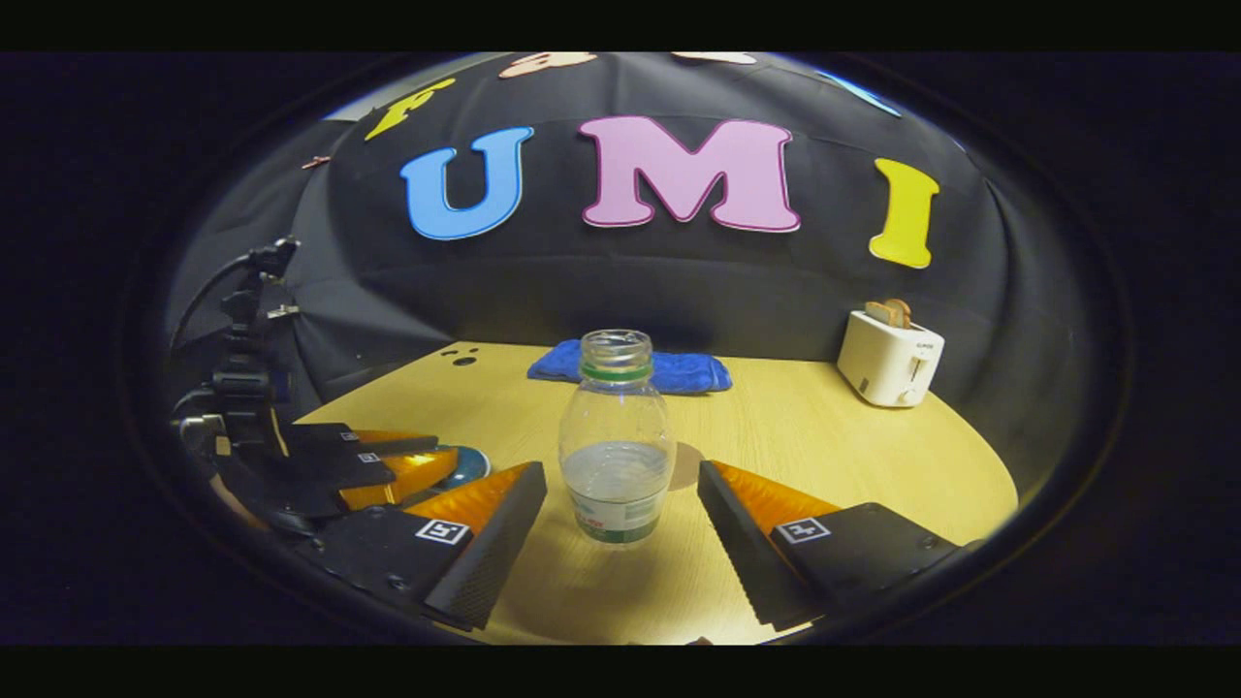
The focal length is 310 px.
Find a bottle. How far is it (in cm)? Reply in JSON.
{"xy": [619, 452], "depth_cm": 15.3}
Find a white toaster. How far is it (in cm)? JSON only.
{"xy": [886, 366], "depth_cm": 38.8}
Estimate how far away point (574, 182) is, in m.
0.498
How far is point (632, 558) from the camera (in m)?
0.207
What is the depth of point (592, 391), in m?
0.152
